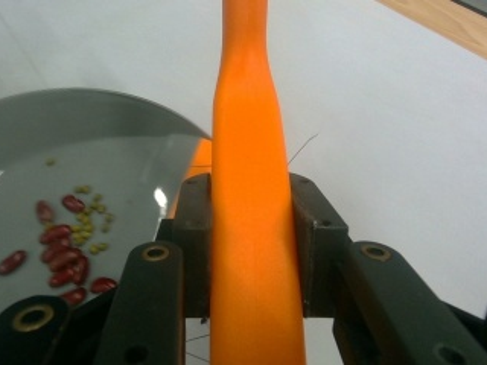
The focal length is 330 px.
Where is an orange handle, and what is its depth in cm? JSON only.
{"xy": [257, 323], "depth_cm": 7.4}
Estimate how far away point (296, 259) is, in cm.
8.2
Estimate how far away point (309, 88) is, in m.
0.248
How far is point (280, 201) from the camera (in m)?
0.089
